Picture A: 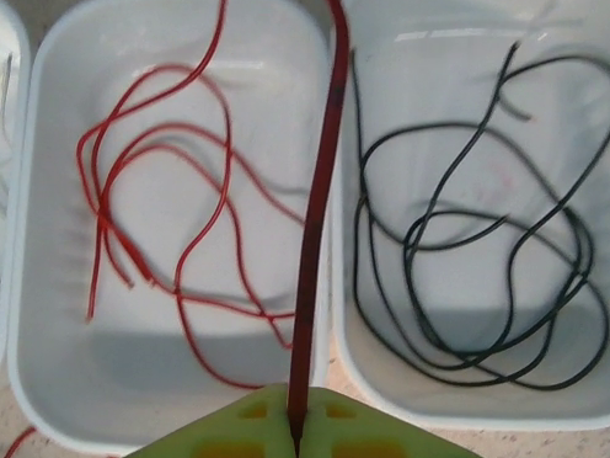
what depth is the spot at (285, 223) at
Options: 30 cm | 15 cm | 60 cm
30 cm
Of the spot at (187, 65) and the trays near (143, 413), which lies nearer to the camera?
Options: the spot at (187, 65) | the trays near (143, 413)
the trays near (143, 413)
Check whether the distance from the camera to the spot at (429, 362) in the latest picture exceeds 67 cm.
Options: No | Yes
No
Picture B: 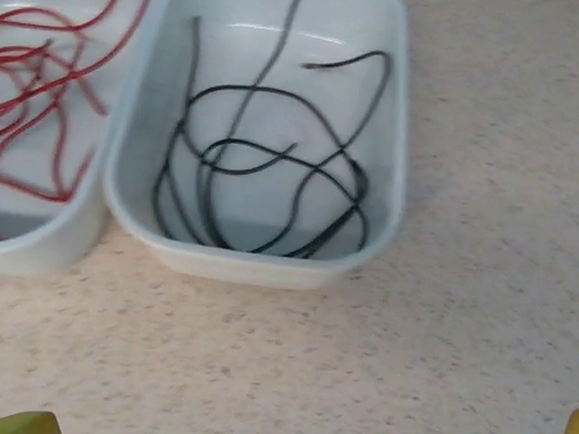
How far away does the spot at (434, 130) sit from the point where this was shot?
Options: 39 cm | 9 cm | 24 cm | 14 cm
39 cm
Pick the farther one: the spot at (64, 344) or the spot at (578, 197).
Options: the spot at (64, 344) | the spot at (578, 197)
the spot at (578, 197)
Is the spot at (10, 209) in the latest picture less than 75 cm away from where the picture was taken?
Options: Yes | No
Yes
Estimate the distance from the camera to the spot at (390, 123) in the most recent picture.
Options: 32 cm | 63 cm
32 cm
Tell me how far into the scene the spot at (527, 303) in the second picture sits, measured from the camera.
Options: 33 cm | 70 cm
33 cm
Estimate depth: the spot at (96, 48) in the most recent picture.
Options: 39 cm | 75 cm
39 cm
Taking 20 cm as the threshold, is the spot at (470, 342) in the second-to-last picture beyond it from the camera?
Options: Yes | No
Yes
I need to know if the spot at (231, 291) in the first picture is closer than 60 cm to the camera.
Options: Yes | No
Yes
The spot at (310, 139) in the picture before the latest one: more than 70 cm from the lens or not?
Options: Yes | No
No
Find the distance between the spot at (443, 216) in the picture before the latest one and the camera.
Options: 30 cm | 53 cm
30 cm
